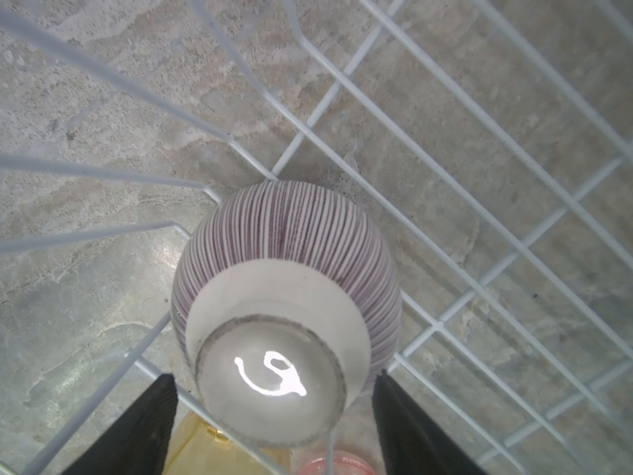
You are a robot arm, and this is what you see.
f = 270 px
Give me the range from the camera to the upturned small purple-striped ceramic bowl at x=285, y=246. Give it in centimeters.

9.2 centimeters

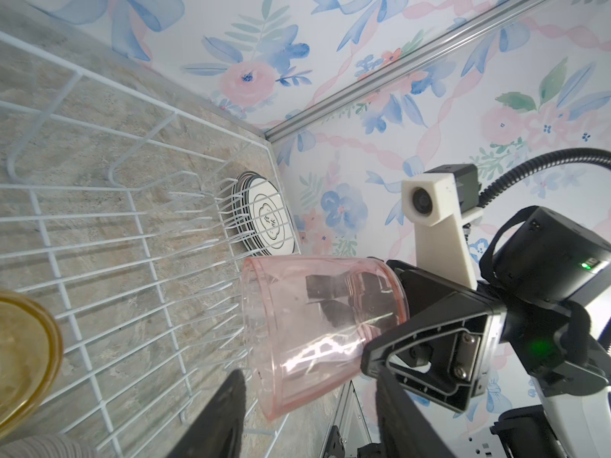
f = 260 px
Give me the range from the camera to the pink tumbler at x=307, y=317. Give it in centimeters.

12.7 centimeters

